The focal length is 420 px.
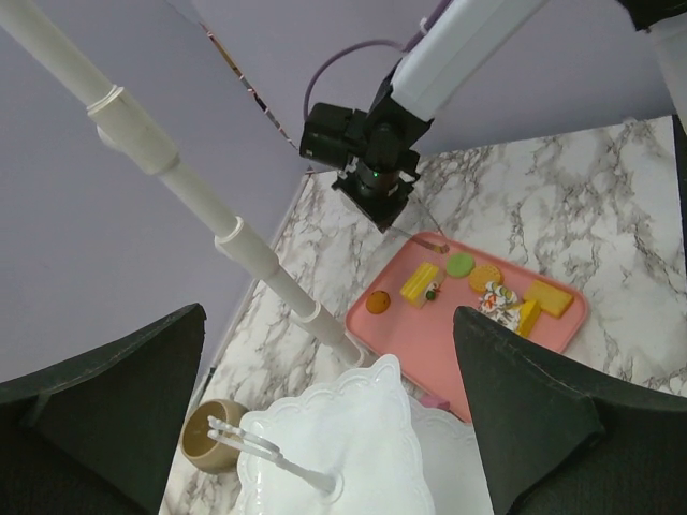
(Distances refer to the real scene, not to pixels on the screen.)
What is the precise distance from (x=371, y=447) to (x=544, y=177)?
0.565 metres

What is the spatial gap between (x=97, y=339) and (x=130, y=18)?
53.4 cm

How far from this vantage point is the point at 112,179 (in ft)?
2.208

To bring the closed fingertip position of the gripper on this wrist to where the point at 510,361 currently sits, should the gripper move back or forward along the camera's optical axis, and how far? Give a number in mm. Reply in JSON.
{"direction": "back", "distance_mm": 51}

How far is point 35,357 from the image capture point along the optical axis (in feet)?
1.896

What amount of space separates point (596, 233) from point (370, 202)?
0.317m

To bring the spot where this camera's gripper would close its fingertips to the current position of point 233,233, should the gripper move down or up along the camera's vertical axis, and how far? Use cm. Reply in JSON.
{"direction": "up", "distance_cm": 4.7}

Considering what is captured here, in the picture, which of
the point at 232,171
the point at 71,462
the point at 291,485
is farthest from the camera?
the point at 232,171

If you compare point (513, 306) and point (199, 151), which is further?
point (199, 151)

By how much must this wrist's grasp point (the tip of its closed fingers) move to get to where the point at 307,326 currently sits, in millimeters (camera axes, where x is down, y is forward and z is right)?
(59, 361, -41)

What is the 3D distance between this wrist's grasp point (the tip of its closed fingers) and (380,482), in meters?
0.177

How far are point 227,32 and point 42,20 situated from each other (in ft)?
2.032

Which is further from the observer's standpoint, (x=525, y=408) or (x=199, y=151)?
(x=199, y=151)

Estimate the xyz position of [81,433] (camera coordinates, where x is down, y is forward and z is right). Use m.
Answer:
(0.033, 0.081, -0.052)

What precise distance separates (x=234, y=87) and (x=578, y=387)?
940mm

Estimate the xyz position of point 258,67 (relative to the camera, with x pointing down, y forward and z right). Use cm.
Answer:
(-40.5, 86.6, -18.4)

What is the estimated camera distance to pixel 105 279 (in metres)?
0.658

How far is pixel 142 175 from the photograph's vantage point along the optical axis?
71.3 cm

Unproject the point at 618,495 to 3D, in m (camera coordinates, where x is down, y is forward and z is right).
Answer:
(0.035, 0.063, 0.041)

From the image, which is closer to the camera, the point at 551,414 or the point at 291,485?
the point at 551,414

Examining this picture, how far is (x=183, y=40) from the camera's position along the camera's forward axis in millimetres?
783

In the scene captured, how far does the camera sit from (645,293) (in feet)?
1.658

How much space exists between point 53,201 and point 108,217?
8.0 cm

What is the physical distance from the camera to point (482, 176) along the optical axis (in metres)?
0.751

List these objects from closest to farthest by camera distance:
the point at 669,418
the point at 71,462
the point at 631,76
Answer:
the point at 669,418 → the point at 71,462 → the point at 631,76

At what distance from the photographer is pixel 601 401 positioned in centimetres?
6.6

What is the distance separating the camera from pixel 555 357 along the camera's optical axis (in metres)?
0.096
